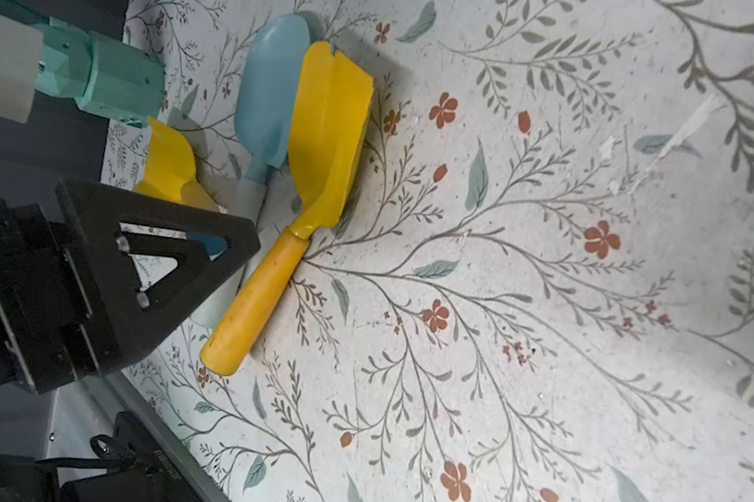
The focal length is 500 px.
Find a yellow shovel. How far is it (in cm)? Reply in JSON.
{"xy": [337, 89], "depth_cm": 26.6}
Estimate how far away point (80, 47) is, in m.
0.400
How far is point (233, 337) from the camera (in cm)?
32.2
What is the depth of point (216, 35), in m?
0.399
